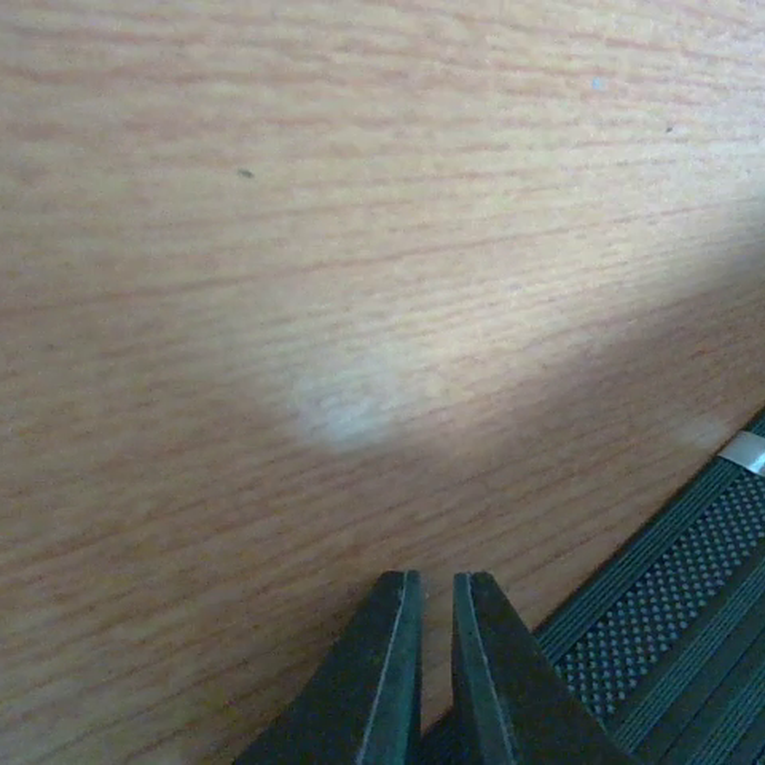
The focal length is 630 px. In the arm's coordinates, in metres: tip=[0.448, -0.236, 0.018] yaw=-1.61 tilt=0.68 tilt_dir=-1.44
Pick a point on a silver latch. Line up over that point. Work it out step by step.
Silver latch: pixel (761, 455)
Spot straight below the gripper: (418, 594)
Error right in the picture ≈ 0.093 m
Error up in the picture ≈ 0.001 m
Picture right, in the arm's axes = (cos(yaw), sin(yaw)) = (cos(-1.61), sin(-1.61)) = (-0.039, -0.999)
Picture up, in the arm's axes = (-sin(yaw), cos(yaw)) = (0.999, -0.039)
Move = error right · picture right + error up · picture up = 0.093 · (-0.039, -0.999) + 0.001 · (0.999, -0.039) = (-0.003, -0.093) m
Target = tip + move = (0.448, -0.236) + (-0.003, -0.093) = (0.445, -0.329) m
Length of the move = √((-0.003)² + (-0.093)²) = 0.093 m
Lined up before moving (within 0.02 m)? 0.093 ≥ 0.02, so no
